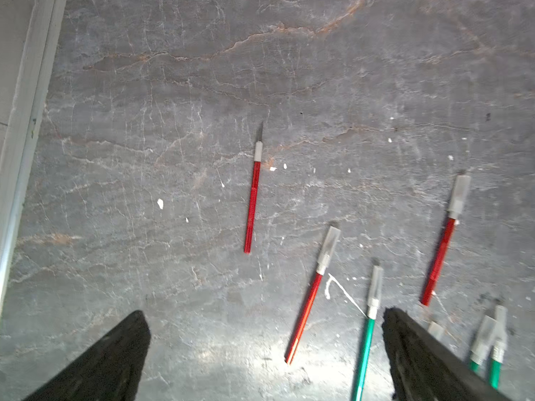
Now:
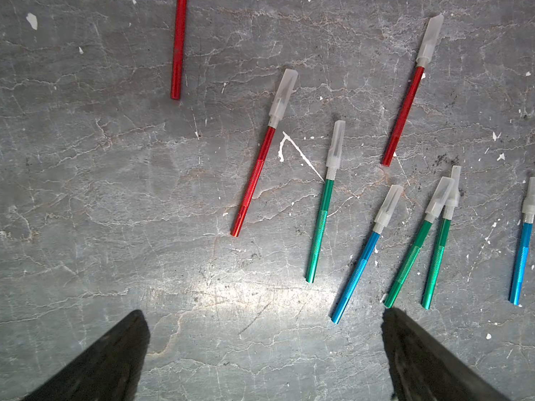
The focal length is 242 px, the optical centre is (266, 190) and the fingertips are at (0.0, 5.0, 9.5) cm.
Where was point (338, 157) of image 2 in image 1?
[378, 298]
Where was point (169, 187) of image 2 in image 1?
[238, 318]
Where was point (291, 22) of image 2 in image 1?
[334, 189]
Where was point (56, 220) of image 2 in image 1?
[159, 340]
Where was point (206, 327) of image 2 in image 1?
out of view
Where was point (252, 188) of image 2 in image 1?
[303, 323]
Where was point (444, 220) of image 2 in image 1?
[494, 361]
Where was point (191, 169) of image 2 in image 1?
[255, 304]
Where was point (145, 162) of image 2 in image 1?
[222, 298]
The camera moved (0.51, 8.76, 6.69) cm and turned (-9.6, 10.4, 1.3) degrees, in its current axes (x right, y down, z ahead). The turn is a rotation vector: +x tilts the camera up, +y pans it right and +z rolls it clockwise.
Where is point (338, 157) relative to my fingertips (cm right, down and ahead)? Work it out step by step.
Match in image 1: (378, 298)
Lens distortion: small, but non-square pixels can throw off triangulation
Estimated depth ~ 22.1 cm
Right of the camera ~ 6.5 cm
Down from the camera ~ -2.8 cm
Offset = (right, down, depth) - fingertips = (6.5, -2.8, 22.1) - (0.0, 5.0, 9.5) = (6.5, -7.8, 12.6) cm
Between the fingers? no
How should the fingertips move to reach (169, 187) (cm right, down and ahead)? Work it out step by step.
Match in image 1: (238, 318)
Lens distortion: small, but non-square pixels can throw off triangulation
Estimated depth ~ 20.2 cm
Right of the camera = (x - centre x) * depth / focal length = (169 - 266) * 20.2 / 242 = -8.1 cm
Down from the camera = (y - centre y) * depth / focal length = (187 - 190) * 20.2 / 242 = -0.3 cm
Offset = (right, down, depth) - fingertips = (-8.1, -0.3, 20.2) - (0.0, 5.0, 9.5) = (-8.1, -5.3, 10.7) cm
Between the fingers? no
